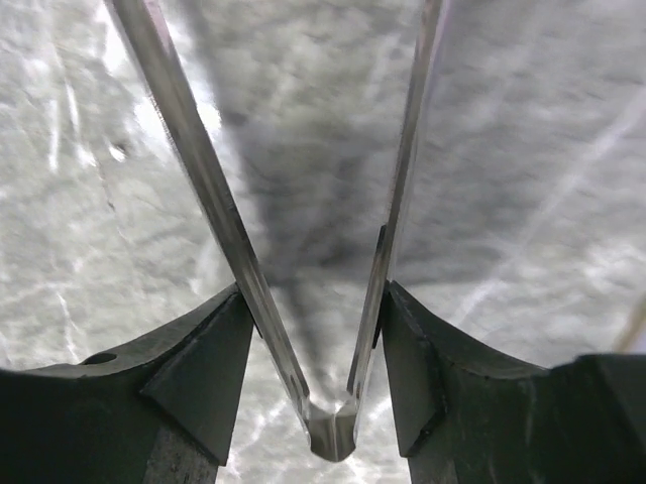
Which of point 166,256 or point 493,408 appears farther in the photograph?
point 166,256

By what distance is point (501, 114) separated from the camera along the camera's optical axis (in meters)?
0.117

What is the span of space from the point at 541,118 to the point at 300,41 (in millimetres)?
74

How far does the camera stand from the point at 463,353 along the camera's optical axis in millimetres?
79

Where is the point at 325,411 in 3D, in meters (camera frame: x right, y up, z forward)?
(-0.003, -0.090, 0.206)

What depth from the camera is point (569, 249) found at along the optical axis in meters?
0.146

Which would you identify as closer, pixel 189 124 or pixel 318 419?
pixel 189 124

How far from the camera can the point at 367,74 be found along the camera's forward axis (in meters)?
0.110

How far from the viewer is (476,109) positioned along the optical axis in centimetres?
11.6

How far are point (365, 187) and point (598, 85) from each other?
0.072m

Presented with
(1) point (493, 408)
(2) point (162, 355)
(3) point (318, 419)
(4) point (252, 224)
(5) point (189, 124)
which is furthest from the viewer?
(3) point (318, 419)

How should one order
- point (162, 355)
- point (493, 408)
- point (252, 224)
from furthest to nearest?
point (252, 224), point (162, 355), point (493, 408)

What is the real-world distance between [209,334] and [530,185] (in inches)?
4.30

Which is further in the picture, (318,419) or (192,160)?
(318,419)

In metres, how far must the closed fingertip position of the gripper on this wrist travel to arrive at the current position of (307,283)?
0.007

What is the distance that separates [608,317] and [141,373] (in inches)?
7.14

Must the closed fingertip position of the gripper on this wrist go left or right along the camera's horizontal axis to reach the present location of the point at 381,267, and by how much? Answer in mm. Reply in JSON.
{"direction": "right", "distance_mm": 24}

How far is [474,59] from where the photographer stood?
10.8 centimetres

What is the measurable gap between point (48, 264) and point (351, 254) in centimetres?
11.4

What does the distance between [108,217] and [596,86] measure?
0.519ft

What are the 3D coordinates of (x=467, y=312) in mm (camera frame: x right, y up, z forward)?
(57, -30, 164)

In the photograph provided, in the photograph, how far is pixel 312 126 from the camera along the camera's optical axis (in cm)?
11.8

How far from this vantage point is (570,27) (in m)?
0.103

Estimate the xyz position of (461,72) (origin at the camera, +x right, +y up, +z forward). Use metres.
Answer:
(0.036, 0.047, 0.109)

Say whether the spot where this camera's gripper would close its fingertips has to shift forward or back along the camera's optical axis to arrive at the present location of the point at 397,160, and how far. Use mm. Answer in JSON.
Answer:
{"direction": "back", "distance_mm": 25}

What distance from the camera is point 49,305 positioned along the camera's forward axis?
0.160 meters

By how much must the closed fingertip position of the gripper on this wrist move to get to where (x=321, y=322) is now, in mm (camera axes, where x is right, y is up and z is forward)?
(1, -16, 18)
